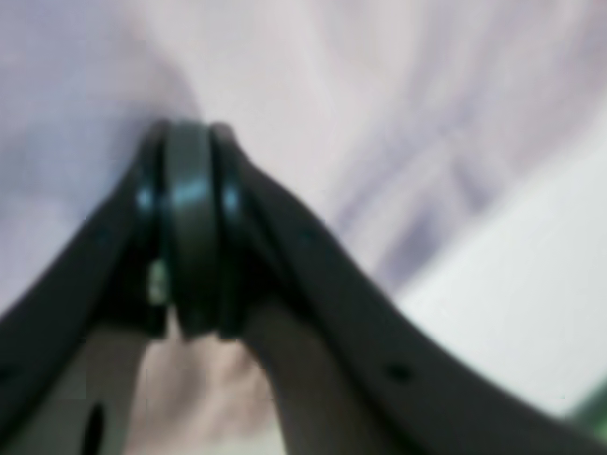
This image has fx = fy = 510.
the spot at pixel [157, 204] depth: 9 centimeters
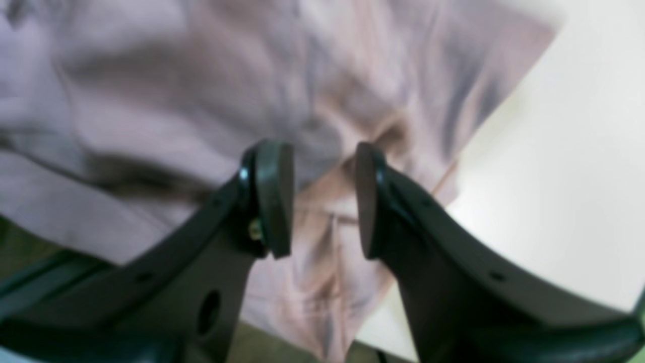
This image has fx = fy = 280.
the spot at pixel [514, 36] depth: 15 centimeters
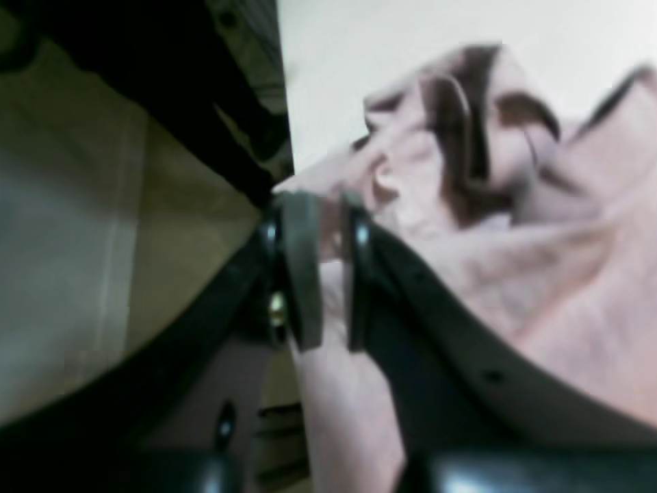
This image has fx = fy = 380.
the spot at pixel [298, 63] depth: 30 centimeters
